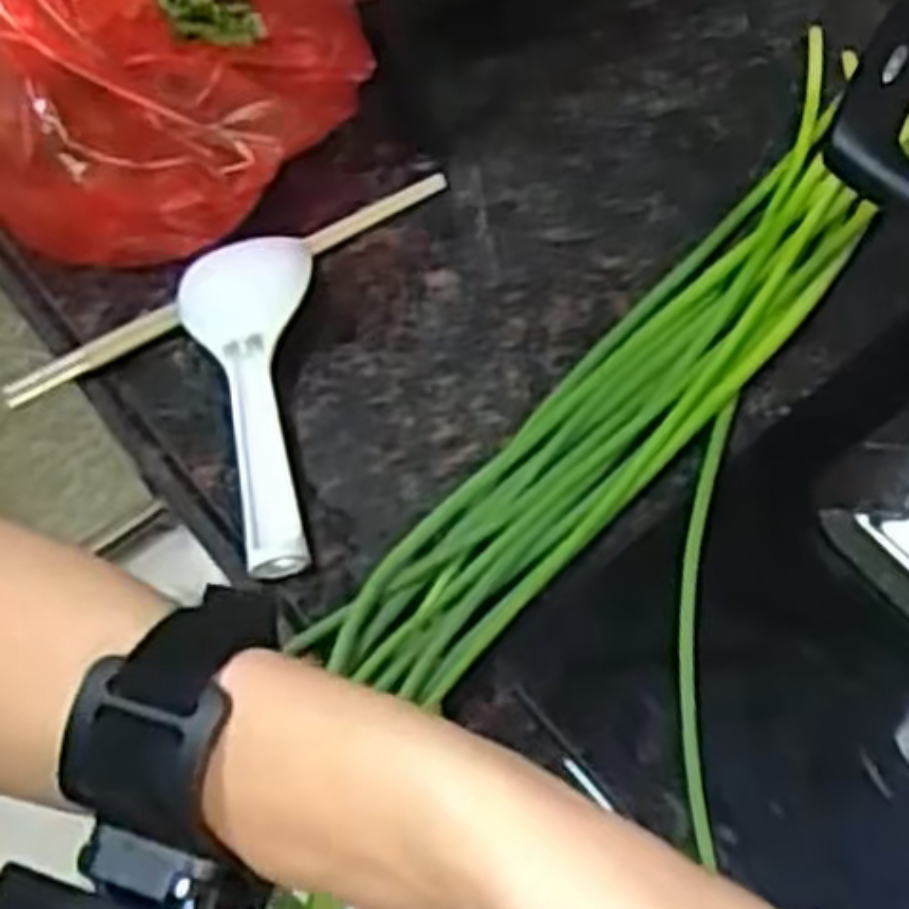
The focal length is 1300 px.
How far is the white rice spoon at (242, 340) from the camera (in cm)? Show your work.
Opposite edges: (263, 236), (259, 581)
True size across the view: about 15.5 cm
Size in the image = sqrt((263 - 259)^2 + (581 - 236)^2) = 345 px
Depth = focal length * true size / size in the image = 1300 * 15.5 / 345 = 58.4 cm
